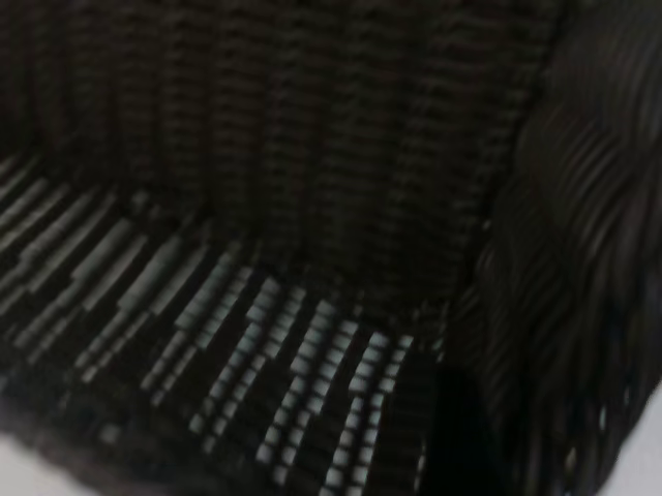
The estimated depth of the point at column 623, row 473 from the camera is 0.22 meters.
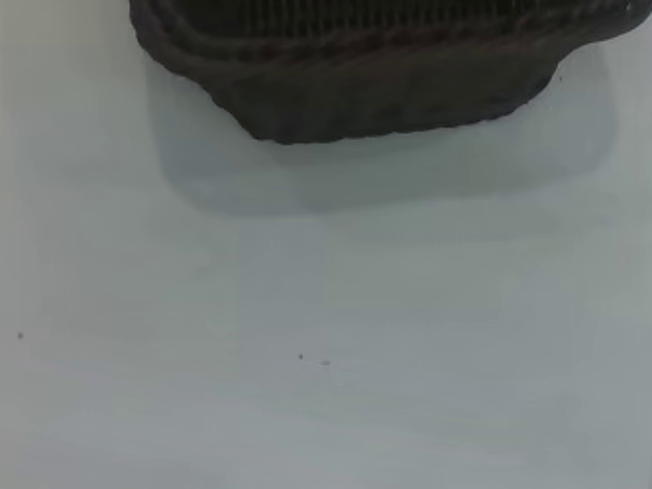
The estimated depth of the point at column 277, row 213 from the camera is 0.50 meters.
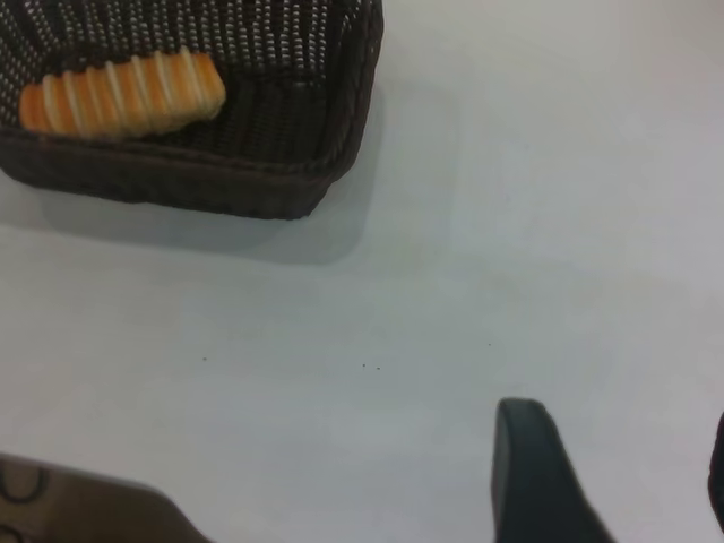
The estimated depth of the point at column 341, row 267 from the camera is 0.50 meters.
